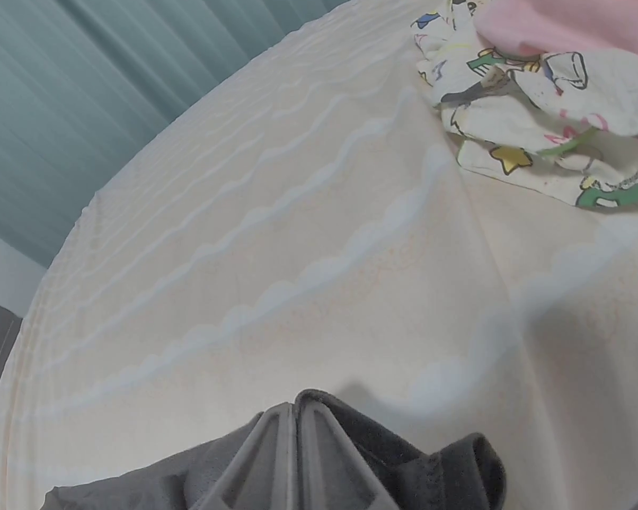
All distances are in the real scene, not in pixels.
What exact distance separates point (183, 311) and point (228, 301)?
0.153ft

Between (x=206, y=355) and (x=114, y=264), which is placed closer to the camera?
(x=206, y=355)

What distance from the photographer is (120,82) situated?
0.954m

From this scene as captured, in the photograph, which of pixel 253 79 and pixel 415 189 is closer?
pixel 415 189

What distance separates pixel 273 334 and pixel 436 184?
0.110m

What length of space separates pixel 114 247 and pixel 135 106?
44.96 inches

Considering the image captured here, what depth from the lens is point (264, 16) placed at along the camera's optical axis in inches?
36.90

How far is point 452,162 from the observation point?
5.17 inches

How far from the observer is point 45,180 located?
3.762ft

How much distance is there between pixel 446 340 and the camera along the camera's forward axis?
0.305 feet

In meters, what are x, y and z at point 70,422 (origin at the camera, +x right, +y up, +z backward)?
(-0.238, -0.163, -0.173)

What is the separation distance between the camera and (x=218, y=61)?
1.031m

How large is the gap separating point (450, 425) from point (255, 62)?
3.129ft

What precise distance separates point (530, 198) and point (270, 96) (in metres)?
0.385

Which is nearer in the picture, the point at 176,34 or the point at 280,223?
the point at 280,223

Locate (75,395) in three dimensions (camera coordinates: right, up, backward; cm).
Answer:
(-24.3, -14.2, -19.2)

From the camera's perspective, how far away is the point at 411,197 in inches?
5.32

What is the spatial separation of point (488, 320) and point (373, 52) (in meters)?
0.333

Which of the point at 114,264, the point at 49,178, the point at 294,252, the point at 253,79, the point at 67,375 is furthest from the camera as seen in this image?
the point at 49,178

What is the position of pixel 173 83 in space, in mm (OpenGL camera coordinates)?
(-656, 807, -1042)

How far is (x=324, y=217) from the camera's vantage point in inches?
6.41

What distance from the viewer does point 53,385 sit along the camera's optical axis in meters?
0.230

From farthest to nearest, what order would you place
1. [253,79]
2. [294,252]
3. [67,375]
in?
[253,79] → [67,375] → [294,252]
